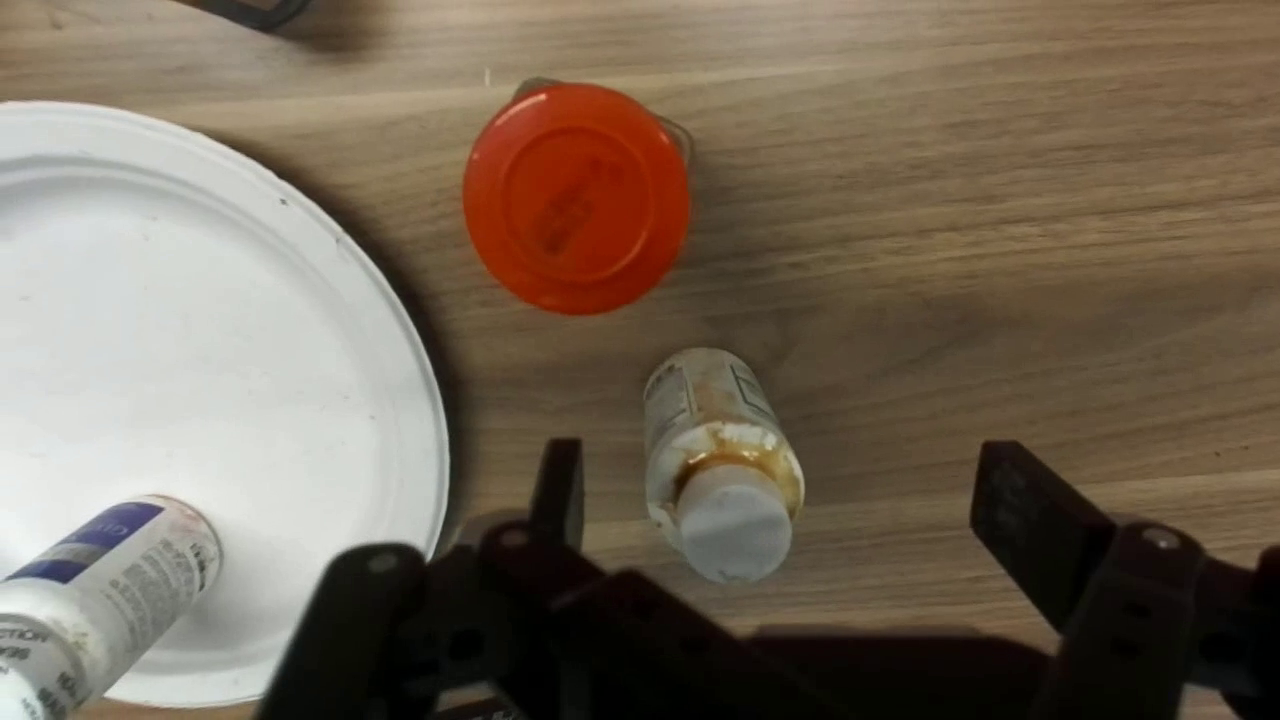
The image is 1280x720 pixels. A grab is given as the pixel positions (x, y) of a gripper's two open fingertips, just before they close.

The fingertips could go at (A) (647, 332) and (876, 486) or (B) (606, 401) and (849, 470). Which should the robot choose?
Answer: B

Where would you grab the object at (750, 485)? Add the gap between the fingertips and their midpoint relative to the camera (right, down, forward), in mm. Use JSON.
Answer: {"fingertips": [[606, 493], [831, 441]], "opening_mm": 63, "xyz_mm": [20, 28, 200]}

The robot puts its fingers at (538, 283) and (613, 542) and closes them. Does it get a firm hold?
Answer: No

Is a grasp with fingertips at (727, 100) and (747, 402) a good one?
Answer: No

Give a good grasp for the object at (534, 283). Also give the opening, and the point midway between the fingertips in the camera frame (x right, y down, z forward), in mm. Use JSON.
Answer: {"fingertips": [[485, 75], [677, 307]], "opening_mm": 66, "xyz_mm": [-13, -38, 166]}

